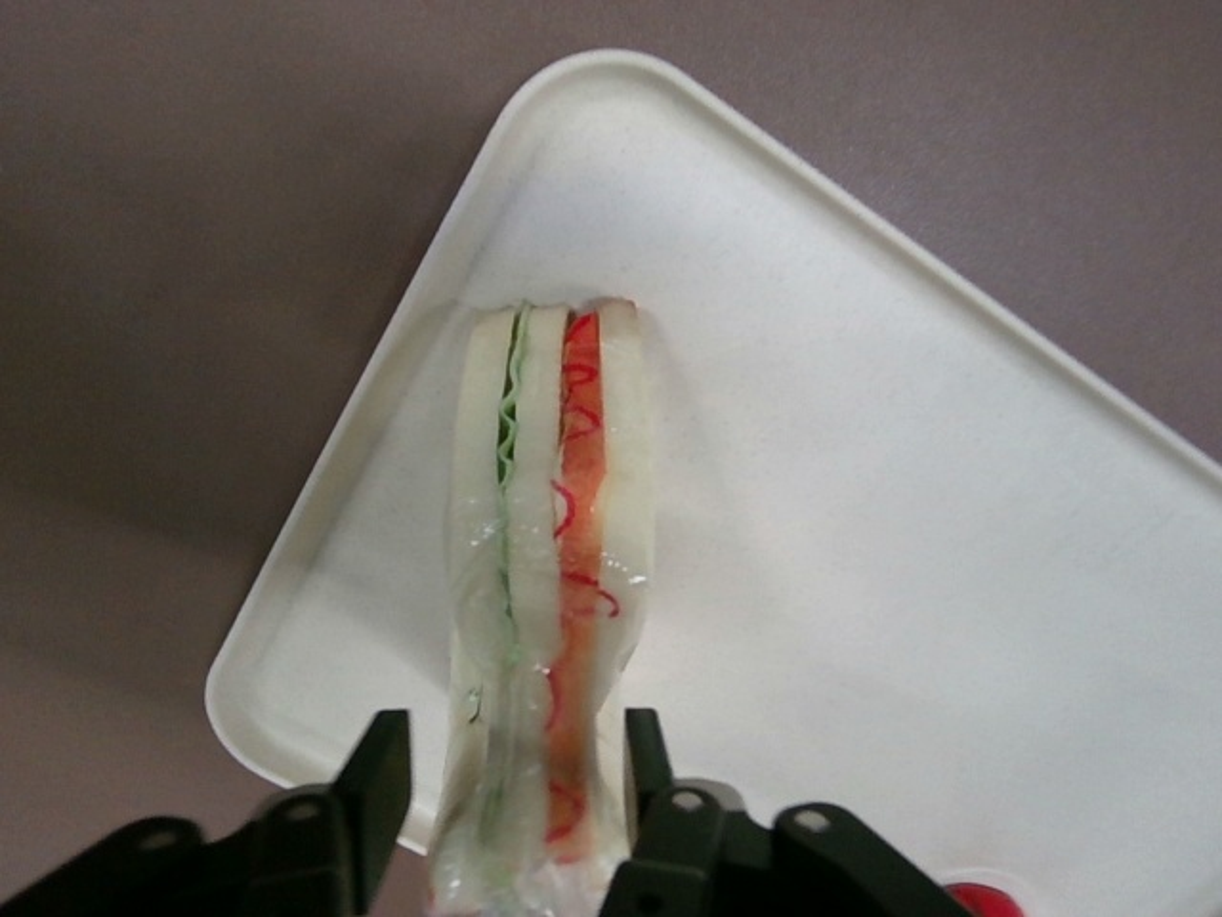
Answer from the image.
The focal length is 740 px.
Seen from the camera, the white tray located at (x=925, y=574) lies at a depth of 23.7 centimetres.
